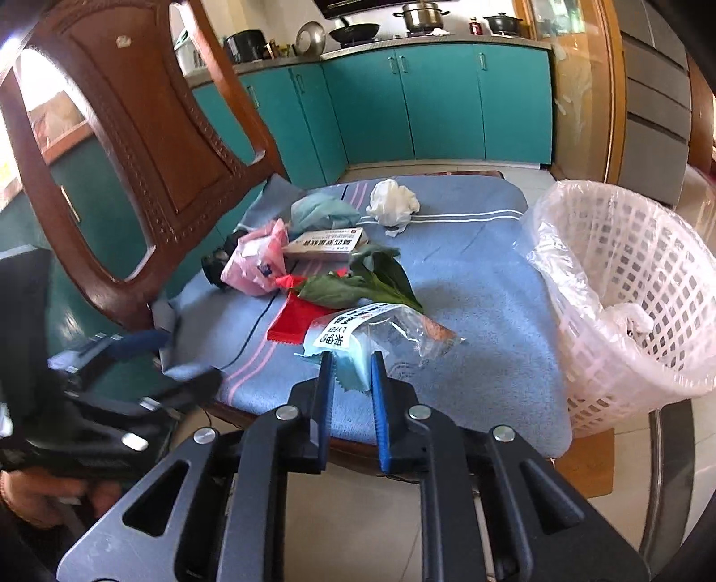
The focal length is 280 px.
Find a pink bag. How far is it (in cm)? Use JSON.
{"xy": [257, 264], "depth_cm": 26.1}
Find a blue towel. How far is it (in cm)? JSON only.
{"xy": [483, 287], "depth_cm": 22.4}
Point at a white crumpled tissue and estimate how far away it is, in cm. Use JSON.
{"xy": [394, 202], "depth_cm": 30.3}
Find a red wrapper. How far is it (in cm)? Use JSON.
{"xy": [296, 323], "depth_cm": 21.1}
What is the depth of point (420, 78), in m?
1.099
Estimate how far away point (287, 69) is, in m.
0.925
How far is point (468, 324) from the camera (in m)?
0.203
